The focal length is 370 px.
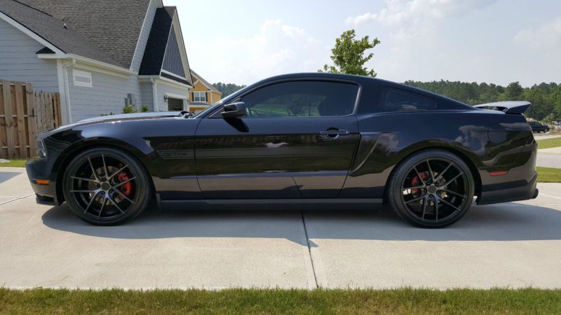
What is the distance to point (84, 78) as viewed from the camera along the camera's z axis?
13227 mm

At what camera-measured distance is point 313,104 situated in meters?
3.65

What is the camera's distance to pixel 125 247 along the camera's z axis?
308 cm

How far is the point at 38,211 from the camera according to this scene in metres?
4.14

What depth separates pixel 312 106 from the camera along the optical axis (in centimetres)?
364

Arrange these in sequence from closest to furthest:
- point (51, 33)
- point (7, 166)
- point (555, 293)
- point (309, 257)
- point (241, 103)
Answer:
1. point (555, 293)
2. point (309, 257)
3. point (241, 103)
4. point (7, 166)
5. point (51, 33)

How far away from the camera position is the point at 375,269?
267 cm

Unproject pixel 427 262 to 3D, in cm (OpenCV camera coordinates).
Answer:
(111, 80, 279)

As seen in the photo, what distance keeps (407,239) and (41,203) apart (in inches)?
139

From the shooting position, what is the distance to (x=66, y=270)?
264cm

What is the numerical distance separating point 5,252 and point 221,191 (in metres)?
1.80

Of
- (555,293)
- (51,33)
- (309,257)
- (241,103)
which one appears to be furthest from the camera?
(51,33)

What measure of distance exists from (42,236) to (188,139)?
156cm

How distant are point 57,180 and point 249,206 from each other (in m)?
1.89

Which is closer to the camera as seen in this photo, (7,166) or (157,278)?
(157,278)

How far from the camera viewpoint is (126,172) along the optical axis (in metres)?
3.65

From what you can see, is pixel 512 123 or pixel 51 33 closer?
pixel 512 123

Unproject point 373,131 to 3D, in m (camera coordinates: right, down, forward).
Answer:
(0.89, -0.24, 3.52)

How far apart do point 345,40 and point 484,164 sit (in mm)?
21484

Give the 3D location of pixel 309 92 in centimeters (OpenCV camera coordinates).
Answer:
(29, -66, 369)

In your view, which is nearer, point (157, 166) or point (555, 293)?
point (555, 293)

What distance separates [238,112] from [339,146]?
1000mm

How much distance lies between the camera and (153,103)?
59.4 ft
